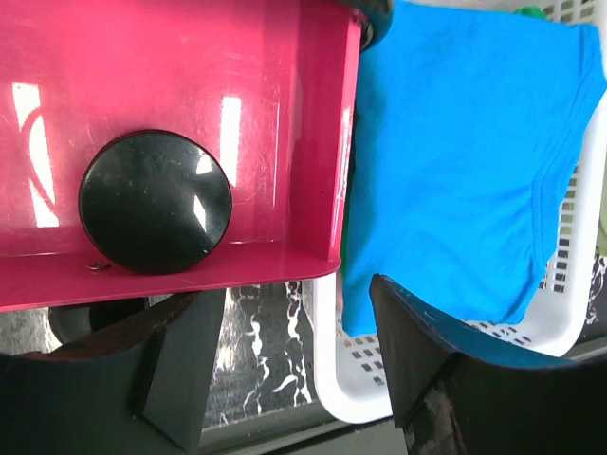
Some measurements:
Which direction, right or left, would you tug the blue cloth seen at x=477, y=101 to get it nearer the middle of the image?

left

For a person standing where the camera is and facing the same way, which hand, left or right, is nearer to the dark round knob?

left

